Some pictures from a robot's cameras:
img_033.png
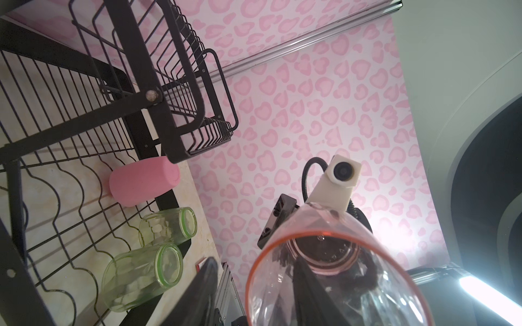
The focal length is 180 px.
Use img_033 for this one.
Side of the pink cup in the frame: left.
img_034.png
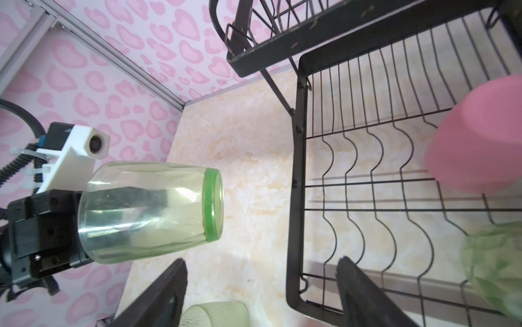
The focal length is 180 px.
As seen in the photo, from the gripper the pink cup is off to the right.
